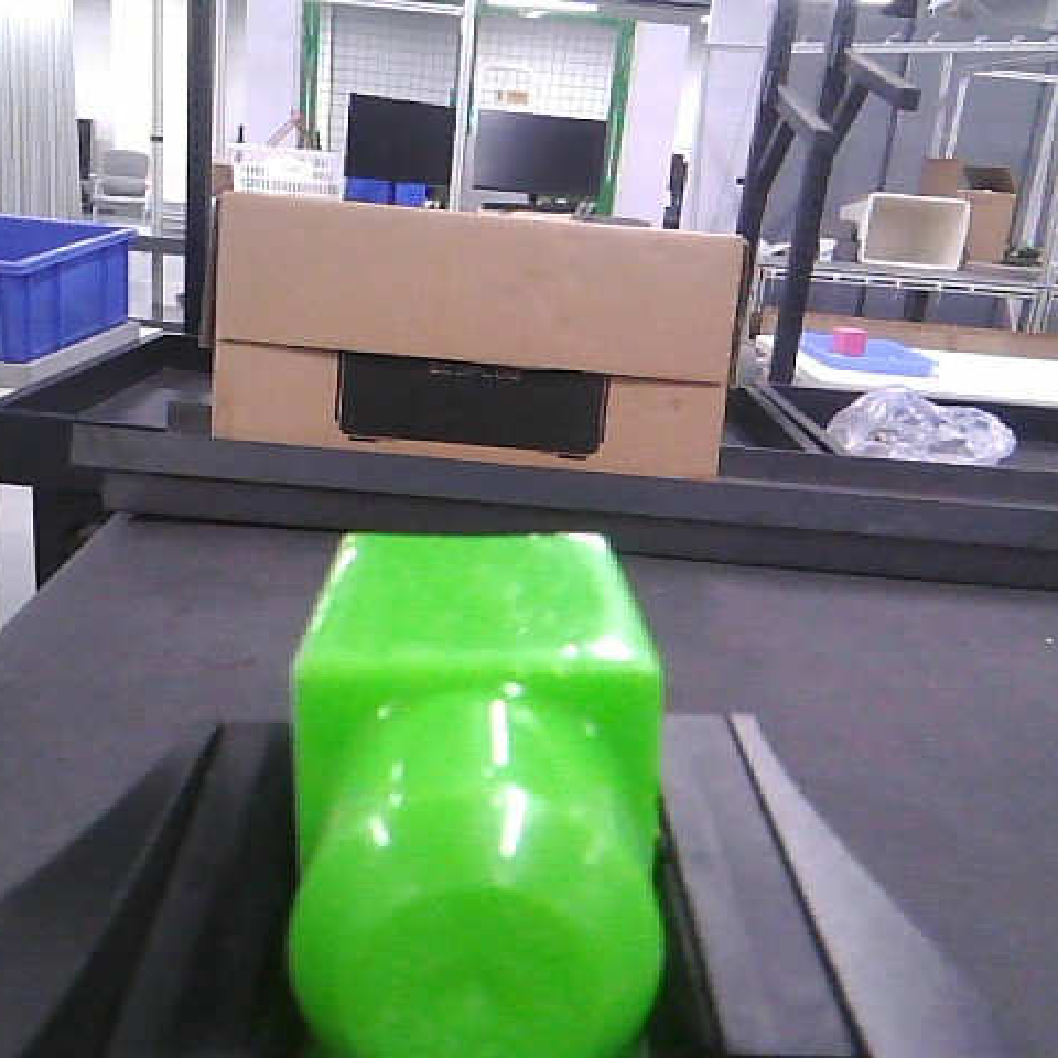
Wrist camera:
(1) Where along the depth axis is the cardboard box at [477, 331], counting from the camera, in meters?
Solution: 0.937 meters.
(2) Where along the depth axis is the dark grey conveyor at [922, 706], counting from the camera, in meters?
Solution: 0.752 meters.
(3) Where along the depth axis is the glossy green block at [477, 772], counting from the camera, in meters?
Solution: 0.082 meters.
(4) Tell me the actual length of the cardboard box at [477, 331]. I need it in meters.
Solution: Somewhere around 0.444 meters.
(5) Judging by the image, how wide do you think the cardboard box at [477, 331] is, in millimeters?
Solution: My estimate is 210 millimeters.
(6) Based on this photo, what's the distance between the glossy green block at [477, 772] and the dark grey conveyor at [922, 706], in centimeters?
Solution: About 75.4 centimeters.
